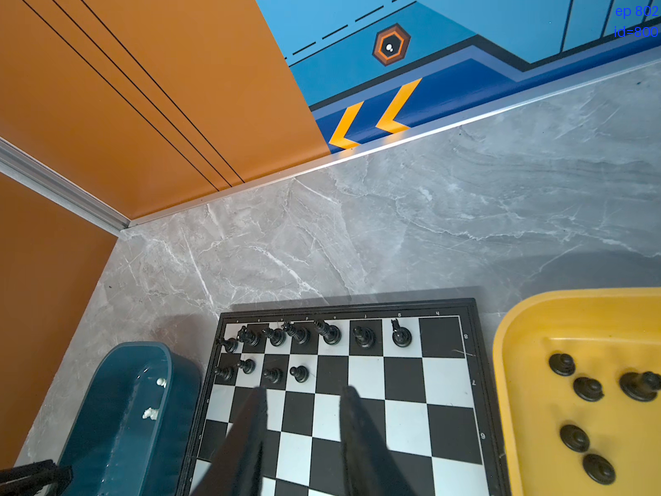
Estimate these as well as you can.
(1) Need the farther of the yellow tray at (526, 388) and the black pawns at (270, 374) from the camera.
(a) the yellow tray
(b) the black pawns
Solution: b
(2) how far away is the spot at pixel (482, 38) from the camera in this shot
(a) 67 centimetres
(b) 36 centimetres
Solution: b
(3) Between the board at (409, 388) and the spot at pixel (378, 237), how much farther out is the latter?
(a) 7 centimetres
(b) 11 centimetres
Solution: b
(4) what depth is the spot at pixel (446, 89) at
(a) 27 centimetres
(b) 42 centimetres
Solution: b
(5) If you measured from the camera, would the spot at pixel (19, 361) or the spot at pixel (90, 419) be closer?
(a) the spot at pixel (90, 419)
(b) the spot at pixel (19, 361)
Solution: a
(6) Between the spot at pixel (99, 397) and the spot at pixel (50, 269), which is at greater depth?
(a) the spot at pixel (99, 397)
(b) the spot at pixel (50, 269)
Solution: b
